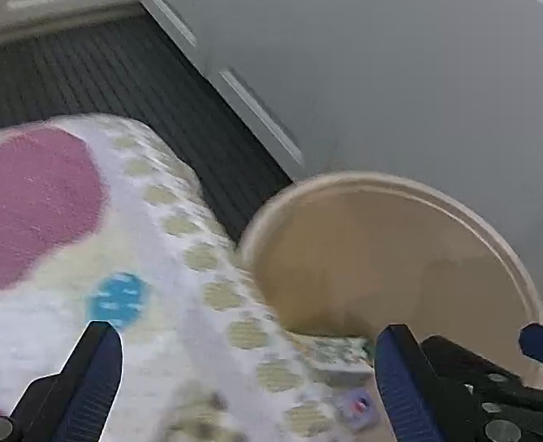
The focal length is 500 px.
Range to the surface at (364, 4)? No need to be exact.
Answer: It's about 0.67 m away.
Range to the surface at (193, 2)? No need to be exact.
Answer: It's about 1.10 m away.
Range to the surface at (423, 260)? No need to be exact.
Answer: It's about 0.49 m away.
Range to the surface at (333, 355)? No need to be exact.
Answer: It's about 0.56 m away.
